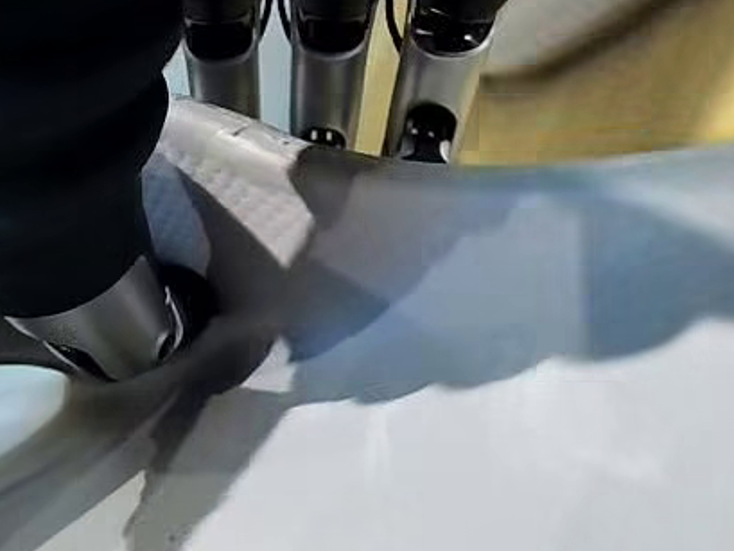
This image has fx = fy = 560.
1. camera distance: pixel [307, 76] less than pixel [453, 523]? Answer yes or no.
No.
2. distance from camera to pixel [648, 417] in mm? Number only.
83
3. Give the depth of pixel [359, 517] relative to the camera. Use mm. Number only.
77
